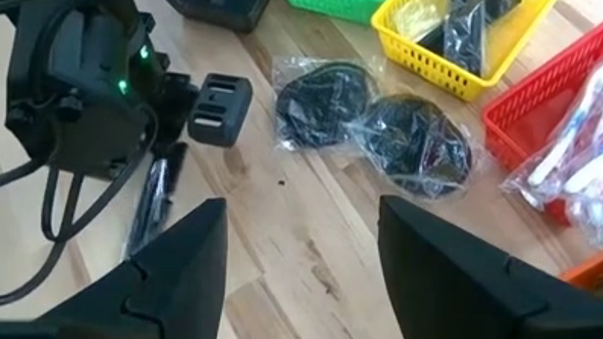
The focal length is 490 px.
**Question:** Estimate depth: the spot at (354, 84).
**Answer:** ~44.7 cm.

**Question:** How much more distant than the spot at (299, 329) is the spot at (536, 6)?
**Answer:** ~7.5 cm.

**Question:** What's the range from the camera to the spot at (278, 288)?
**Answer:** ~39.6 cm.

